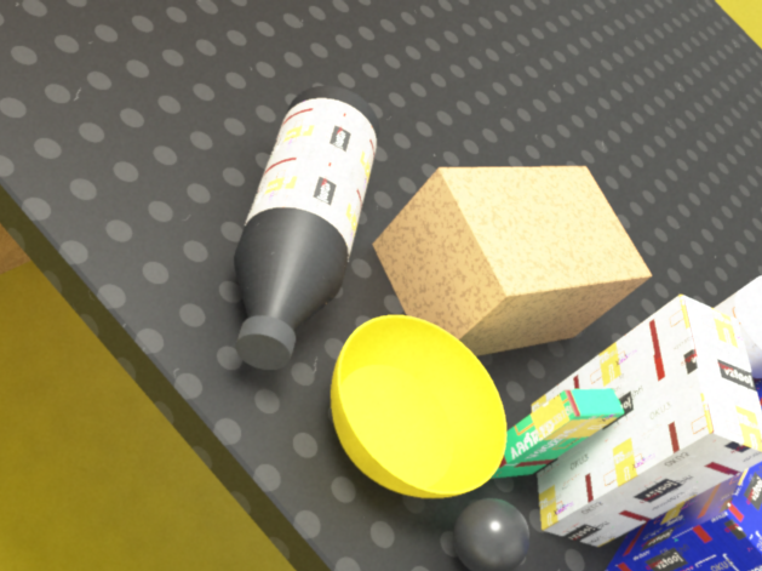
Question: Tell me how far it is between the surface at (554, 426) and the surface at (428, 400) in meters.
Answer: 0.085 metres

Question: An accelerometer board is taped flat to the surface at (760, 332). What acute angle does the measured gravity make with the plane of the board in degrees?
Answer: 0°

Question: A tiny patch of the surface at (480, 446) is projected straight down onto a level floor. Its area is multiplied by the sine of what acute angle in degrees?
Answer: 25°

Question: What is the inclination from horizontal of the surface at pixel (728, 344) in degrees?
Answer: 0°

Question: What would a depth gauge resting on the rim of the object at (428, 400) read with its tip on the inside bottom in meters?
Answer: 0.033 metres

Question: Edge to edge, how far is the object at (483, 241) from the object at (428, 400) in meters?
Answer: 0.008 metres

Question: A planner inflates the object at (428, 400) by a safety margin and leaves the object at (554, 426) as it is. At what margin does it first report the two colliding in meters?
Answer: 0.006 metres

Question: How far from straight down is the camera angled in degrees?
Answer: 47°

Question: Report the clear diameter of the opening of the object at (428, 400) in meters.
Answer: 0.110 metres

